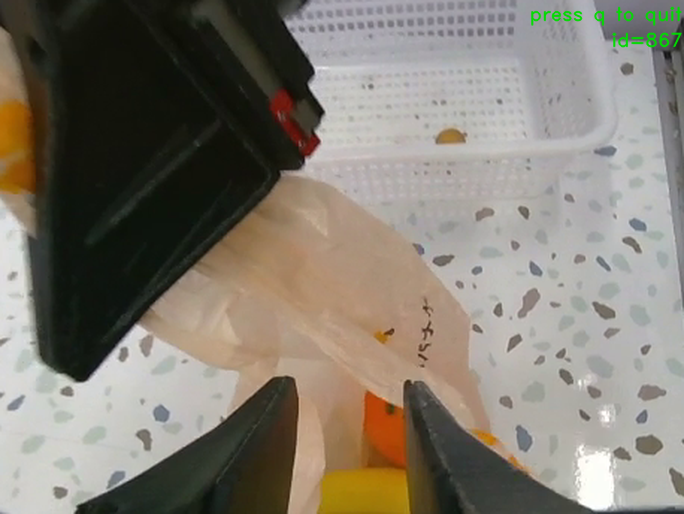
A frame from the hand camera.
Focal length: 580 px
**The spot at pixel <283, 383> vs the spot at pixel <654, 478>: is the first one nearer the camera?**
yes

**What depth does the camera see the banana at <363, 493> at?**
351 millimetres

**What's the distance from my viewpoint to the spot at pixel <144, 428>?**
458 millimetres

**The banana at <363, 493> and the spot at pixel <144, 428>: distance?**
200 millimetres

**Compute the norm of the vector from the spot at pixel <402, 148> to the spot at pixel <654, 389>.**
263 millimetres

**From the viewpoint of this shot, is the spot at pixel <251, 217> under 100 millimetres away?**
no

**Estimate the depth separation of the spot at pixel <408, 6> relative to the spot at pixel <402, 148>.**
170 millimetres

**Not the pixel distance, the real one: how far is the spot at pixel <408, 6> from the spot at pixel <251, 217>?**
495 millimetres

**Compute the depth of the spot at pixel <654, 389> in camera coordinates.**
417 millimetres

